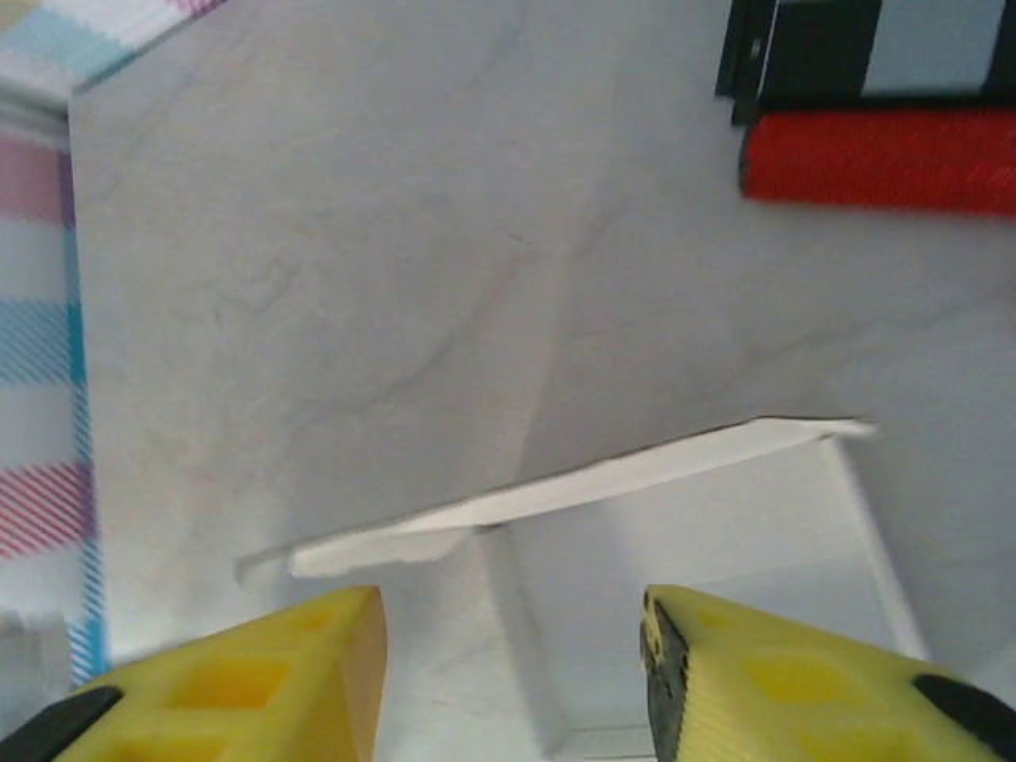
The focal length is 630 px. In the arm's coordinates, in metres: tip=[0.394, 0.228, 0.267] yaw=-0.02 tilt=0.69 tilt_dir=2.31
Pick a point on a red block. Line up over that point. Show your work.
Red block: at (881, 159)
Where the gripper would land: (757, 461)
Error right in the picture ≈ 0.055 m
Error up in the picture ≈ 0.128 m
Picture right, in the arm's axes = (cos(yaw), sin(yaw)) = (cos(-0.02), sin(-0.02)) = (1.000, -0.020)
Picture up, in the arm's axes = (-sin(yaw), cos(yaw)) = (0.020, 1.000)
Move = error right × picture right + error up × picture up = 0.055 × (1.000, -0.020) + 0.128 × (0.020, 1.000) = (0.058, 0.127) m
Goal = tip + move = (0.394, 0.228) + (0.058, 0.127) = (0.452, 0.355) m
Distance to move = √(0.058² + 0.127²) = 0.140 m
Lined up already (within 0.02 m)? 0.140 ≥ 0.02, so no
